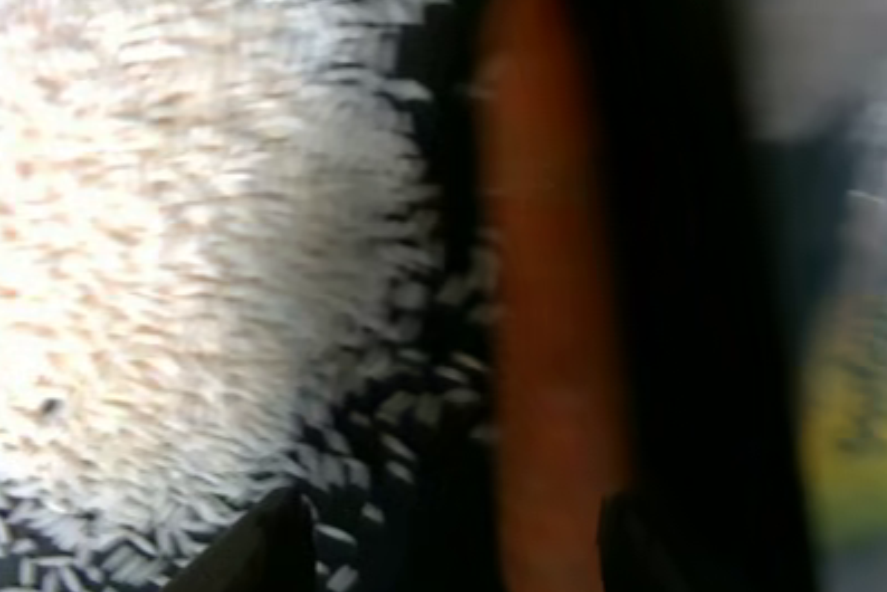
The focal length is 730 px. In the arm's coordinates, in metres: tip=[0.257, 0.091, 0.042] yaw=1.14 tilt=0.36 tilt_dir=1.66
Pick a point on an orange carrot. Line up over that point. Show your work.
Orange carrot: pixel (561, 376)
Spot straight below the gripper: (364, 373)
Offset right in the image ≈ 0.032 m
Offset up in the image ≈ 0.004 m
Image right, in the arm's axes = (cos(yaw), sin(yaw)) = (cos(1.14), sin(1.14)) = (0.418, 0.909)
Image up, in the arm's axes = (-sin(yaw), cos(yaw)) = (-0.909, 0.418)
Move = offset right × image right + offset up × image up = 0.032 × (0.418, 0.909) + 0.004 × (-0.909, 0.418) = (0.010, 0.031) m
Goal = tip + move = (0.257, 0.091) + (0.010, 0.031) = (0.267, 0.122) m
Length of the move = √(0.010² + 0.031²) = 0.033 m
Lined up already (within 0.02 m)? 0.033 ≥ 0.02, so no
